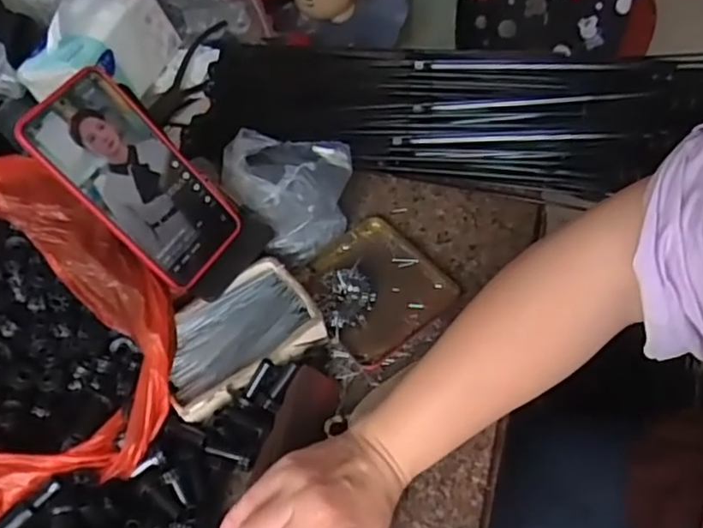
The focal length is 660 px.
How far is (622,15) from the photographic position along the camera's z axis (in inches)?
51.42

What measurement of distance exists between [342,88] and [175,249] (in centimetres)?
25.5

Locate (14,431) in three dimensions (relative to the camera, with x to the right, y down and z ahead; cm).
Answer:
(-23.7, 11.8, 47.2)

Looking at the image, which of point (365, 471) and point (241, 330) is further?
point (241, 330)

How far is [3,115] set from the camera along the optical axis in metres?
0.68

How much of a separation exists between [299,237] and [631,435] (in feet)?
1.15

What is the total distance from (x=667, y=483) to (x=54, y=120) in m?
0.55

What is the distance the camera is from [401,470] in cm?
42.8

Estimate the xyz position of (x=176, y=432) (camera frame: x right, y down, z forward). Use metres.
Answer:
(-0.126, 0.122, 0.483)

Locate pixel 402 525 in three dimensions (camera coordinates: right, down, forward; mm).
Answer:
(34, 172, 439)

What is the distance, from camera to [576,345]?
398mm

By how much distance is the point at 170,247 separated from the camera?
19.95 inches

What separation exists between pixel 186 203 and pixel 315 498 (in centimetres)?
24.6

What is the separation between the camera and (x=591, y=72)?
1.968 ft

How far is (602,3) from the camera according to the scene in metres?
1.28

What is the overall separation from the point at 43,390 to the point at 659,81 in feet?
1.86

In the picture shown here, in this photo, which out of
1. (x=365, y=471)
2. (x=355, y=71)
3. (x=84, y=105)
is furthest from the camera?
(x=355, y=71)

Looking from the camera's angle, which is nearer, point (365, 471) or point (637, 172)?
point (365, 471)

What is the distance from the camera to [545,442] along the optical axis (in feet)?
2.10

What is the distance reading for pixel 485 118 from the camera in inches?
22.98

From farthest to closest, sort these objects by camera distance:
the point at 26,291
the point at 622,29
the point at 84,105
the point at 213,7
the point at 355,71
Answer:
the point at 622,29 > the point at 213,7 > the point at 355,71 > the point at 26,291 > the point at 84,105

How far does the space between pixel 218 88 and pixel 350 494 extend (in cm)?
45.5

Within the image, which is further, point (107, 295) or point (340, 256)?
point (340, 256)
